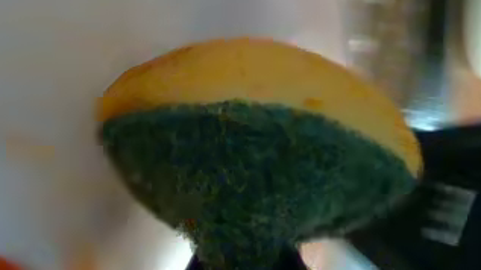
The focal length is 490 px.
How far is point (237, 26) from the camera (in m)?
0.126
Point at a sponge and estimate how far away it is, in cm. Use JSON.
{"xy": [257, 147], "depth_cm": 7.2}
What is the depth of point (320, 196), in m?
0.077
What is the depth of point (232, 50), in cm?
8.1
